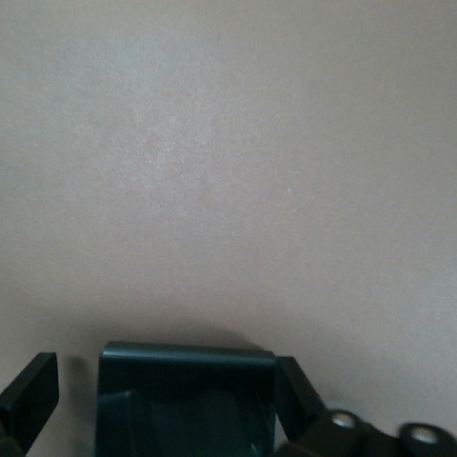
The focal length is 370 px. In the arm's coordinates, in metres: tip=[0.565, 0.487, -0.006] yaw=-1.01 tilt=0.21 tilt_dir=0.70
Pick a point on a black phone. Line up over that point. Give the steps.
Black phone: pixel (187, 395)
Spot straight below the gripper: (169, 364)
Error right in the picture ≈ 0.009 m
Error up in the picture ≈ -0.007 m
Picture right, in the arm's axes = (cos(yaw), sin(yaw)) = (cos(-1.01), sin(-1.01)) = (0.532, -0.847)
Picture up, in the arm's axes = (-sin(yaw), cos(yaw)) = (0.847, 0.532)
Move = error right × picture right + error up × picture up = 0.009 × (0.532, -0.847) + (-0.007) × (0.847, 0.532) = (-0.001, -0.011) m
Target = tip + move = (0.565, 0.487) + (-0.001, -0.011) = (0.564, 0.476) m
Length of the move = √((-0.001)² + (-0.011)²) = 0.011 m
Lined up already (within 0.02 m)? 0.011 < 0.02, so yes
